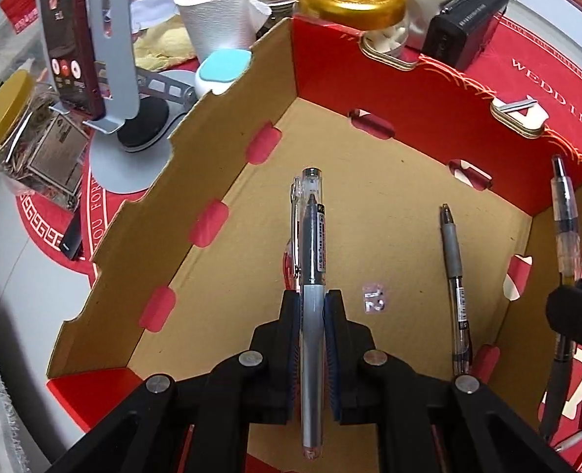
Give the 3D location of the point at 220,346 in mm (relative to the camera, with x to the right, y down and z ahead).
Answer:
(-51, 80, 204)

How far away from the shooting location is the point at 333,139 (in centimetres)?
23.8

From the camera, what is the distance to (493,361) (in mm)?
172

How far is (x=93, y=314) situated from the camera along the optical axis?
0.496 ft

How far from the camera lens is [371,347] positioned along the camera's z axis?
8.7 centimetres

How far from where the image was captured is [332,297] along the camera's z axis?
0.379 feet

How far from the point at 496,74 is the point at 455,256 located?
23.8 cm

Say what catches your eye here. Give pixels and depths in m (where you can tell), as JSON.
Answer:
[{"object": "paper roll", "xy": [215, 10], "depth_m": 0.186}, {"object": "silver pen", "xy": [312, 292], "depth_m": 0.121}, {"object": "grey pen", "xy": [453, 277], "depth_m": 0.193}, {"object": "phone", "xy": [65, 22]}]

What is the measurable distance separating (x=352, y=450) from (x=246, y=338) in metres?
0.114

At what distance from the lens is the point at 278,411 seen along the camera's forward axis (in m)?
0.069

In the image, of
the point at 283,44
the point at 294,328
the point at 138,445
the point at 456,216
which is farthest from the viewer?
the point at 456,216

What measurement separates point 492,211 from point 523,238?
0.129ft

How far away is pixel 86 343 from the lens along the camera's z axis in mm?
151

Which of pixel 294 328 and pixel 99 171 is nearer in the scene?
pixel 294 328

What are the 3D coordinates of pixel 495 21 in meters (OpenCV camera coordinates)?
(0.206, -0.219, 0.195)

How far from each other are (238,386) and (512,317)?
0.686ft

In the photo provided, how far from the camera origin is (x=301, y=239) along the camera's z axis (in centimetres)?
13.0

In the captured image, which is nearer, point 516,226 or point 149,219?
point 149,219
